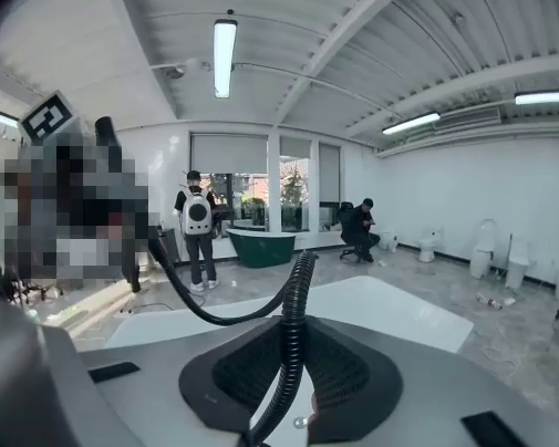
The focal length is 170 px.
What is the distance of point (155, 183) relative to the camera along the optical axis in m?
2.790

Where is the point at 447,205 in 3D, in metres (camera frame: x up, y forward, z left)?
(0.477, 2.599, -3.587)

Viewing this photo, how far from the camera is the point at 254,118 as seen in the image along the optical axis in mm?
3035

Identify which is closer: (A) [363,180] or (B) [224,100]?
(B) [224,100]

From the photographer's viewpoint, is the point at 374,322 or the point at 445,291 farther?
the point at 445,291

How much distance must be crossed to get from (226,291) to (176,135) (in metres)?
2.978

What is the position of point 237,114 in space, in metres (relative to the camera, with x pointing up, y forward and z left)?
(2.108, 2.936, 0.831)

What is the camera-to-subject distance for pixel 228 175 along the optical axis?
11.027ft

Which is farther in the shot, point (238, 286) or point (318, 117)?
point (318, 117)

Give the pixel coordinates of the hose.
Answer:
(288, 315)

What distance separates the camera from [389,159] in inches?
153.40

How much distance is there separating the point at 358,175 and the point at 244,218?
3.065 meters

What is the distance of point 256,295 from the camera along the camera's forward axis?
1.968 metres

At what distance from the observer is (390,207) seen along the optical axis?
4023 millimetres

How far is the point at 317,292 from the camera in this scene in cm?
91.3

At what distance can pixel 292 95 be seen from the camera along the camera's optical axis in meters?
2.211

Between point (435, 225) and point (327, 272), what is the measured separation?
286.5cm

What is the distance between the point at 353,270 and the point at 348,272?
0.486ft
